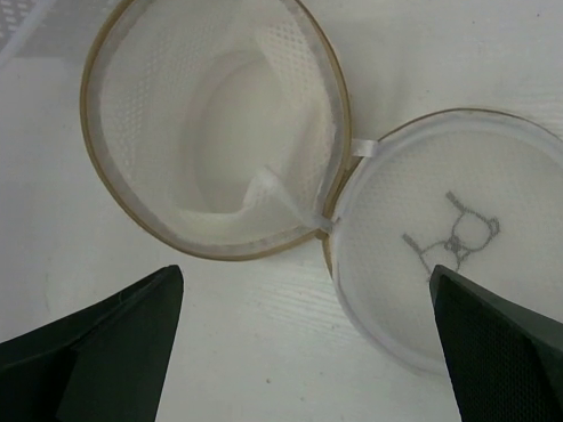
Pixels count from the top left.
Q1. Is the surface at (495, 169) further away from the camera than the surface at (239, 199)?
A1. No

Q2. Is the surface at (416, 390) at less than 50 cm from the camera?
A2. Yes

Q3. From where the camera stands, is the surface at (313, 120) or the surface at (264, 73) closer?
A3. surface at (313, 120)

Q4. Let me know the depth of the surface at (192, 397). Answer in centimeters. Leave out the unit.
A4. 40.0

